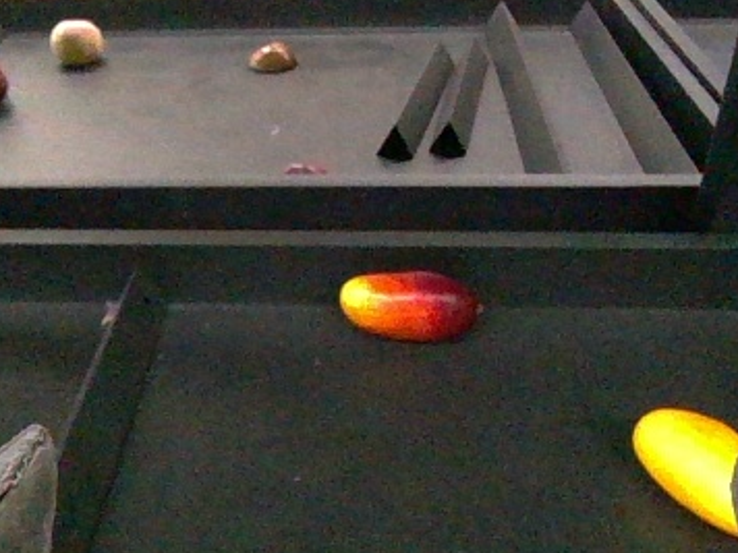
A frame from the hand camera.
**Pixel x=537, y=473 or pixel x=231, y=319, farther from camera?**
Pixel x=231, y=319

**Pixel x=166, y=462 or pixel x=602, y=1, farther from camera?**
Pixel x=602, y=1

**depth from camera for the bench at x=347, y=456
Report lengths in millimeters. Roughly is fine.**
645 mm

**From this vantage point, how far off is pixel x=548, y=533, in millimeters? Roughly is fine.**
587 mm

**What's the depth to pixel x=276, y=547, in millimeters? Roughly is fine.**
579 mm

